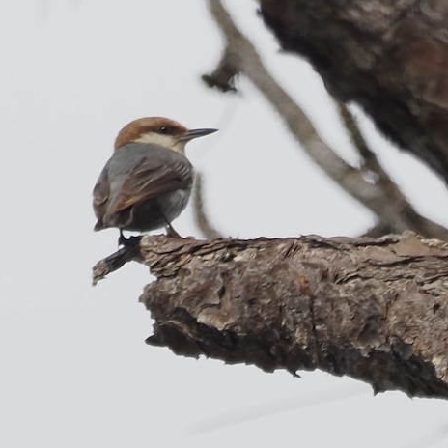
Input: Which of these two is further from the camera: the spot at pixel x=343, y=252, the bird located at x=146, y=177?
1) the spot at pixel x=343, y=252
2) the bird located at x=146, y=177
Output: 2
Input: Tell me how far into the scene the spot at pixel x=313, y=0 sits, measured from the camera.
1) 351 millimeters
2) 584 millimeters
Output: 2
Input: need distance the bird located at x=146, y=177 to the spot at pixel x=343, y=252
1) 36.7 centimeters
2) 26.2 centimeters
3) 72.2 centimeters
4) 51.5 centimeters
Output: 4
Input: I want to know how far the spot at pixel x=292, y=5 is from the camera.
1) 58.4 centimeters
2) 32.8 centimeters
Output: 1
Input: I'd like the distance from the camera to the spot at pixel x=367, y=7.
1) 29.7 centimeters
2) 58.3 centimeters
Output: 2
